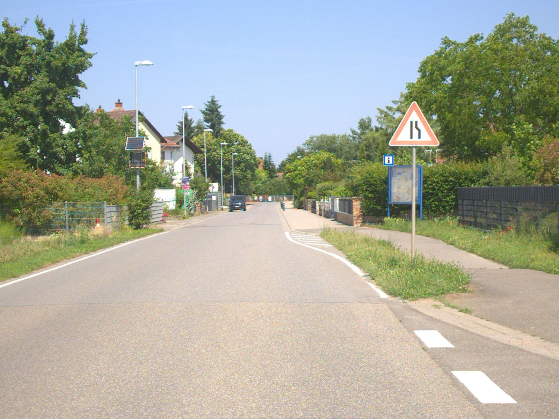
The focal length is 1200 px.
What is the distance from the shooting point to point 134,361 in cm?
1080

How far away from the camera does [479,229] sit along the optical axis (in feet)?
139

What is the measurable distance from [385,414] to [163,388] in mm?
1899

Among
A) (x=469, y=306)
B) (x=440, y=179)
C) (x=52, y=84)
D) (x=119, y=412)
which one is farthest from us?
(x=52, y=84)

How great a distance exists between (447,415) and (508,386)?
1.35m

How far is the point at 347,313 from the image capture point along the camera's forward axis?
49.0ft

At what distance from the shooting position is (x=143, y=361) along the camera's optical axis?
425 inches

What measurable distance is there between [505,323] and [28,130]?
142 feet

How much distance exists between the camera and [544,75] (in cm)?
5351

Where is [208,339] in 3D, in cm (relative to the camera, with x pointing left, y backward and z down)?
(73, -1221, 132)

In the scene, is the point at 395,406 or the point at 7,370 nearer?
the point at 395,406

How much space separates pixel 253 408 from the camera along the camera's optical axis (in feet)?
28.0

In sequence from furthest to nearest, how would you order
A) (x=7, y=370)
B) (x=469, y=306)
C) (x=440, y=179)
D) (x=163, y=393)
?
1. (x=440, y=179)
2. (x=469, y=306)
3. (x=7, y=370)
4. (x=163, y=393)

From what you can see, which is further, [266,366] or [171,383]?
[266,366]

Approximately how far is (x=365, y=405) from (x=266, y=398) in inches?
29.9

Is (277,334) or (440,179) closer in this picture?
(277,334)

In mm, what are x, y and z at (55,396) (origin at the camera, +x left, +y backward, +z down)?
(1674, -8945, 1388)

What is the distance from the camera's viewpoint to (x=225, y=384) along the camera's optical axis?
9481 mm

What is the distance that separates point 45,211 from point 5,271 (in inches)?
834

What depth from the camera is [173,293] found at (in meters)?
17.7

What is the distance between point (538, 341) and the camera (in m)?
12.3

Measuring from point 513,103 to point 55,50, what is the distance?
71.8ft

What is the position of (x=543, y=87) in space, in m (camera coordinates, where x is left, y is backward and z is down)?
(-11.73, -53.16, -5.39)
